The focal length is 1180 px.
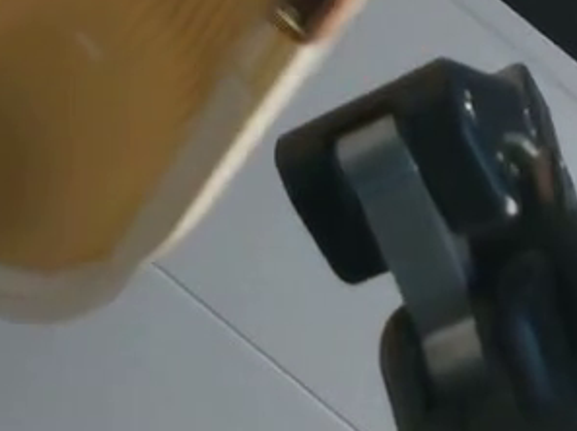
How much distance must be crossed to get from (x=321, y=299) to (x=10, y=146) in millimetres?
865

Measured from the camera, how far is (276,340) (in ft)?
4.063

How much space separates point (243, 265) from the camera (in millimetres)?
1236

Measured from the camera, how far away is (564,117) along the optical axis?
4.151ft

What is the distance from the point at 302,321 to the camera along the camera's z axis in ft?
4.064

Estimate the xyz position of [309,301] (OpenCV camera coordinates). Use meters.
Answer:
(0.022, 0.091, 1.239)

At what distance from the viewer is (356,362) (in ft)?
4.056

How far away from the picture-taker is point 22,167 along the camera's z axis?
0.387 m

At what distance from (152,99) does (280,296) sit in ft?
2.847

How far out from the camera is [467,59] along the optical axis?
1230mm

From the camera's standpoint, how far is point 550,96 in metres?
1.266

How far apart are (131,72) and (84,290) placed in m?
0.078

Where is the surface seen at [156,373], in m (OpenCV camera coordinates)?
(-0.138, 0.166, 1.236)

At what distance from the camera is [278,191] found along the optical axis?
4.045ft

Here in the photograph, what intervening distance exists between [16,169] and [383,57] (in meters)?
0.868

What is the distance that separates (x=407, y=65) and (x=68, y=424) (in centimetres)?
51.2

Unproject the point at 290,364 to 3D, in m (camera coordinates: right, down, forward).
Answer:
(0.002, 0.157, 1.237)
